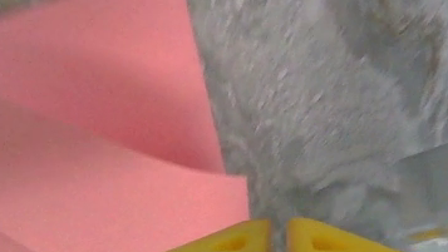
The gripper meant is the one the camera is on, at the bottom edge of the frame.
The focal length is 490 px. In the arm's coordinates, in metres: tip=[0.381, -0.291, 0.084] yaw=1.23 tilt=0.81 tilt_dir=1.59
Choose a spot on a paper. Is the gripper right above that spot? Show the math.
Paper: pixel (89, 203)
Going straight down, the gripper lands at: (119, 156)
Error right in the picture ≈ -0.010 m
Error up in the picture ≈ -0.012 m
Picture right, in the arm's axes = (cos(yaw), sin(yaw)) = (cos(1.23), sin(1.23)) = (0.334, 0.942)
Picture up, in the arm's axes = (-sin(yaw), cos(yaw)) = (-0.942, 0.334)
Move = error right × picture right + error up × picture up = -0.010 × (0.334, 0.942) + (-0.012) × (-0.942, 0.334) = (0.008, -0.013) m
Target = tip + move = (0.381, -0.291) + (0.008, -0.013) = (0.389, -0.304) m
Distance to move = √(0.008² + (-0.013)²) = 0.015 m
Lined up (within 0.02 m)? 0.015 < 0.02, so yes
